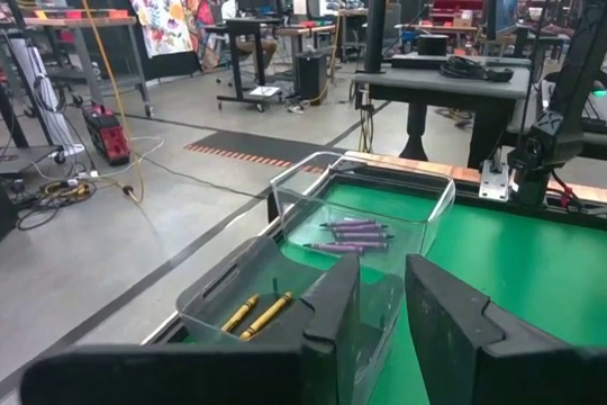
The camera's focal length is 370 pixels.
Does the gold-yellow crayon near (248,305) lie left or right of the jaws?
Left.
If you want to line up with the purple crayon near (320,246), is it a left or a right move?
Left.
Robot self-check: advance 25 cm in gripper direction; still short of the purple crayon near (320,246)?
Yep.
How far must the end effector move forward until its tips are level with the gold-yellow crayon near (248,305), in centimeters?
26.8 cm.
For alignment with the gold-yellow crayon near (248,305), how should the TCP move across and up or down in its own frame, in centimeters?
Left by 13.2 cm, then down by 20.3 cm.
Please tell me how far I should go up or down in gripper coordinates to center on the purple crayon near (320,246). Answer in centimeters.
Down by 18.9 cm.
